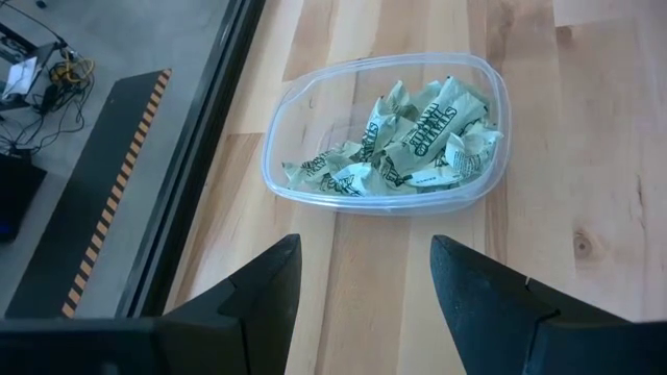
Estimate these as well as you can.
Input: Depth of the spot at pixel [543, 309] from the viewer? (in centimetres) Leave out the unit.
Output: 6.1
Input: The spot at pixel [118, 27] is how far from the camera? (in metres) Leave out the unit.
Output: 2.528
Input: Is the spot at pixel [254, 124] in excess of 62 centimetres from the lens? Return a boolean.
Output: false
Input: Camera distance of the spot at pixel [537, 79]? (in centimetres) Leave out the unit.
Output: 22.1
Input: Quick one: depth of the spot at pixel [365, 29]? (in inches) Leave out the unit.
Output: 11.8
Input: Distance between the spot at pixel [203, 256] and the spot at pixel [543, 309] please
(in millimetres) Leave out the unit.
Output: 254
